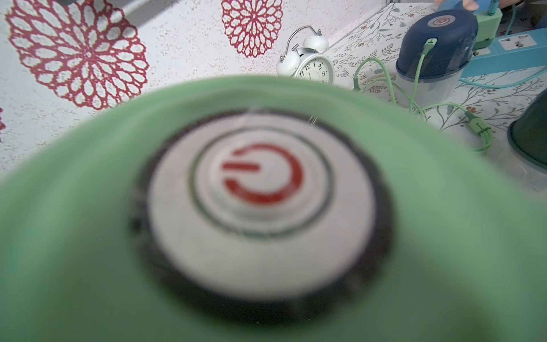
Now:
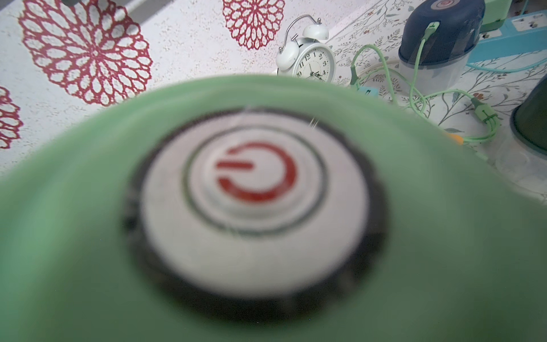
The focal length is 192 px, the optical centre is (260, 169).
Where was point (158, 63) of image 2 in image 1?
[154, 68]
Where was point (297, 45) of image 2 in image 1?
[298, 55]
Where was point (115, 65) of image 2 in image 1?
[109, 67]
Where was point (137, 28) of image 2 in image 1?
[134, 31]
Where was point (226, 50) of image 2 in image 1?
[224, 56]
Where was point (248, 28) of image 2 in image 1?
[246, 35]
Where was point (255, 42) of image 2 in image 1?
[253, 50]
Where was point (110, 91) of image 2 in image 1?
[103, 95]
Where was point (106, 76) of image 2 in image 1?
[99, 79]
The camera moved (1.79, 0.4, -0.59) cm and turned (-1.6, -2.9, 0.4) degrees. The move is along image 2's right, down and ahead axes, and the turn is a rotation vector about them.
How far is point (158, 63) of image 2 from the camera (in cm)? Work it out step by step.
In image 1: (154, 68)
Lens distortion: small, but non-square pixels can throw off triangulation
Depth by eye ≈ 43.9 cm
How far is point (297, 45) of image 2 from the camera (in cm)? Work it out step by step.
In image 1: (298, 55)
Lens distortion: small, but non-square pixels can throw off triangulation
Depth by eye ≈ 32.8 cm
